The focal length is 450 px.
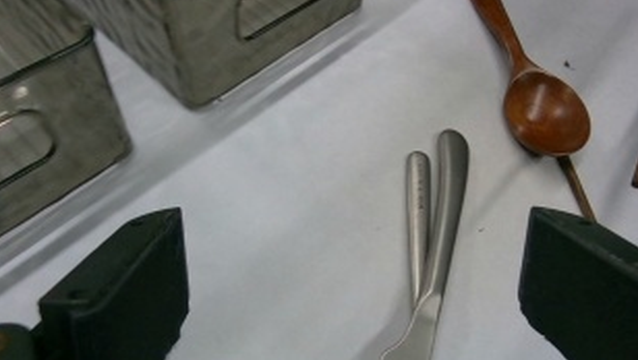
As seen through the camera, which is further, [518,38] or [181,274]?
[518,38]

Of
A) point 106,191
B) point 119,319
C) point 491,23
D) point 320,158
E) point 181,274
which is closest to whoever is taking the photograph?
point 119,319

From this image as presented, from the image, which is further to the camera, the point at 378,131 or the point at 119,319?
the point at 378,131

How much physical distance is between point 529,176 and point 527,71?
2.80 inches

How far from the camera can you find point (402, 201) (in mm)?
240

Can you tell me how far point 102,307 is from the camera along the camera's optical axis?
6.4cm

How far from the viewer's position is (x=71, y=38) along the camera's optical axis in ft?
0.67

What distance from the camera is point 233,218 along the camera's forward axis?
22.5 centimetres

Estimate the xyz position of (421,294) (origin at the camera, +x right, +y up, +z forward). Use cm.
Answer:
(4.7, -5.3, 20.5)

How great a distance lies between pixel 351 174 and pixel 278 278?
7.1 cm

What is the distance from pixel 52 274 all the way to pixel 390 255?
157 millimetres

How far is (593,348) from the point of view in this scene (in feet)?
0.25

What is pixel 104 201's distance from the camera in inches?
8.72

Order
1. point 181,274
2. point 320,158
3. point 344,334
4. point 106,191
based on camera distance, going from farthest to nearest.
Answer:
point 320,158 > point 106,191 > point 344,334 > point 181,274

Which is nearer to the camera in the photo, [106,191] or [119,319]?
[119,319]

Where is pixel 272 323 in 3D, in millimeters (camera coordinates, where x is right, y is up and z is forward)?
(-21, -65, 199)

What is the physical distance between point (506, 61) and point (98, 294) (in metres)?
0.30

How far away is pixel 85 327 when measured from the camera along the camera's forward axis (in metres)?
0.06

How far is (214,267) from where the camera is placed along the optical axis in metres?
0.21

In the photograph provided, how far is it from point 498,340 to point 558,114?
135 millimetres

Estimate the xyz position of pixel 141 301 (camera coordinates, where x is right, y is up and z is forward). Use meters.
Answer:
(-0.030, -0.021, 0.076)

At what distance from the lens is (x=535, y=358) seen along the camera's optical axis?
0.20 meters
